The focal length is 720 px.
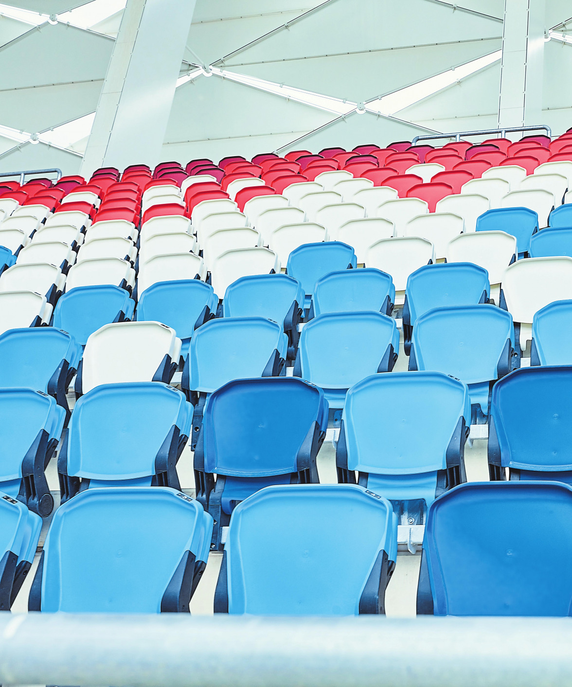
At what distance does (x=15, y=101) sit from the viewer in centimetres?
1627

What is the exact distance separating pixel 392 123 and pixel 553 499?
14636 millimetres

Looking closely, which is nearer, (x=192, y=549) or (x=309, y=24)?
(x=192, y=549)

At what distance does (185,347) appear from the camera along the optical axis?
4684mm

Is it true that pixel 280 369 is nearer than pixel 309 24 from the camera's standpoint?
Yes

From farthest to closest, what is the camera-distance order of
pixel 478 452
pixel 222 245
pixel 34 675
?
pixel 222 245 → pixel 478 452 → pixel 34 675

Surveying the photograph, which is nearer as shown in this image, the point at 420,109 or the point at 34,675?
the point at 34,675

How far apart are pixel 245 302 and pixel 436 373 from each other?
2079 millimetres

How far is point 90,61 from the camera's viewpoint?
16.0 m

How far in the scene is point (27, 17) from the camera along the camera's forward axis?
53.1 feet

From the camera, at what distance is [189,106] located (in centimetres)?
1631

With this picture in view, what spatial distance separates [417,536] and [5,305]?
11.9ft

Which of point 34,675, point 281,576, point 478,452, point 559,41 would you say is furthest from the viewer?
point 559,41

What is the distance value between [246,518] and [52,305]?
11.7 ft

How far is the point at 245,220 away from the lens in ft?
22.9

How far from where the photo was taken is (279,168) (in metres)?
9.83

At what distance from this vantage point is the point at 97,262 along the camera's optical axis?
595 centimetres

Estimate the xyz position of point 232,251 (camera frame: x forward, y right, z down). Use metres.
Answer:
(5.62, -0.41, -0.72)

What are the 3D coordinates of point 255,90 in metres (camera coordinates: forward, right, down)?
(16.17, -0.68, -5.66)

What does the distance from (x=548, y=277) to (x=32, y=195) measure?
24.6ft

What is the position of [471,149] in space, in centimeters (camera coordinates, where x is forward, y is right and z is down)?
(948, 243, -255)

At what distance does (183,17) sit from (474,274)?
10635mm

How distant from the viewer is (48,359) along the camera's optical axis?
4363mm
